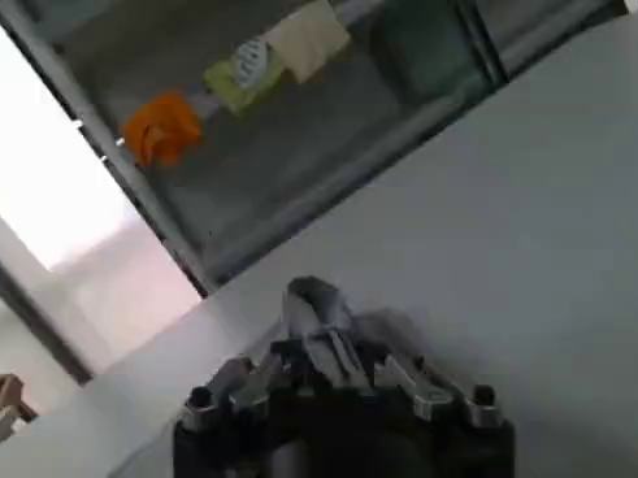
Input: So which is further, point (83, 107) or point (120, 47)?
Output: point (120, 47)
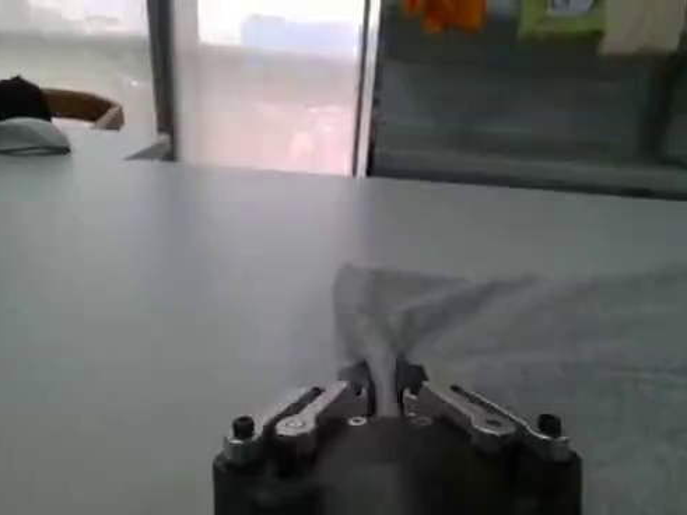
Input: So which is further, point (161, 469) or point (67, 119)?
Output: point (67, 119)
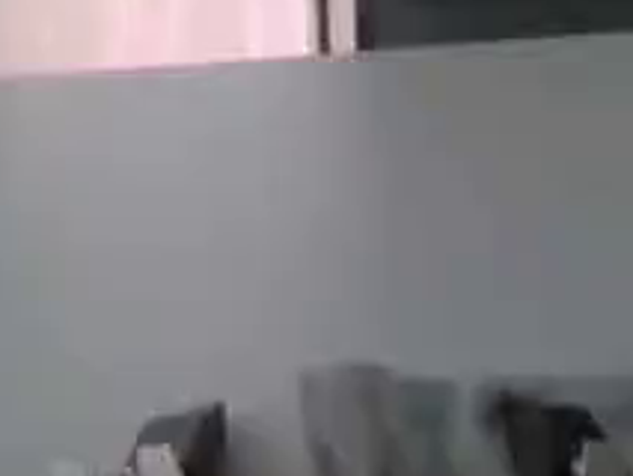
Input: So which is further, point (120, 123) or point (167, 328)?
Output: point (120, 123)
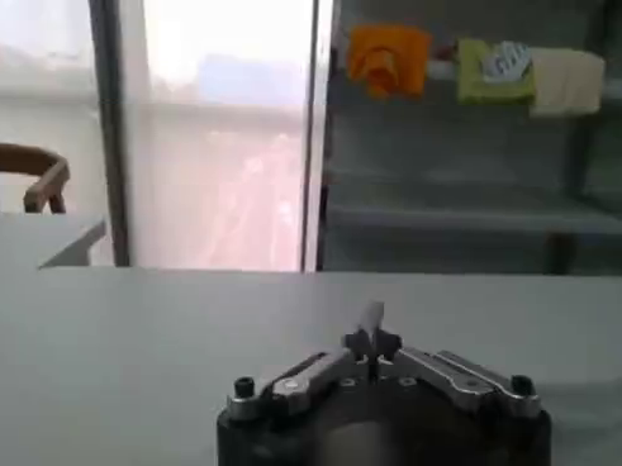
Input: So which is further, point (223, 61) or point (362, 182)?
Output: point (223, 61)
